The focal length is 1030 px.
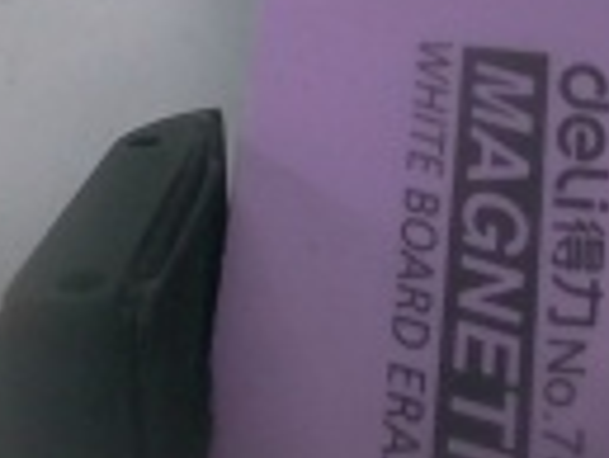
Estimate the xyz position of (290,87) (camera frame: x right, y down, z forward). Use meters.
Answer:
(-0.001, -0.012, 0.084)

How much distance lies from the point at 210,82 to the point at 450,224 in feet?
0.181

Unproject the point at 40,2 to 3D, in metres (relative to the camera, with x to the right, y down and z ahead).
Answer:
(-0.033, -0.029, 0.131)

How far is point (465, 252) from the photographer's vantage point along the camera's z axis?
8.0 cm

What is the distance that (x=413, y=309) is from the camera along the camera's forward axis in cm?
8.0

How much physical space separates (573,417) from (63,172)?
0.072 meters

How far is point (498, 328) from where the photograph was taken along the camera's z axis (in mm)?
79

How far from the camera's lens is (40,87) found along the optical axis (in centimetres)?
12.9

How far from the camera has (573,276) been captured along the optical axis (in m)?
0.079

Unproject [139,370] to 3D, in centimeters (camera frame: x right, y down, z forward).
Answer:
(-1.1, 0.9, 6.9)

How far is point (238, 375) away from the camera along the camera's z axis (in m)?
0.081

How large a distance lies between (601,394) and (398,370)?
0.61 inches

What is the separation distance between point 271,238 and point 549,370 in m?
0.024

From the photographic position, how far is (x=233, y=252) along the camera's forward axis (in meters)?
0.082

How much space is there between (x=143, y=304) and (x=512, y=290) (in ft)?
0.093

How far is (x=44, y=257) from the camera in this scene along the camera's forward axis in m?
0.075

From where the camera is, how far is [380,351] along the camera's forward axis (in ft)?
0.261
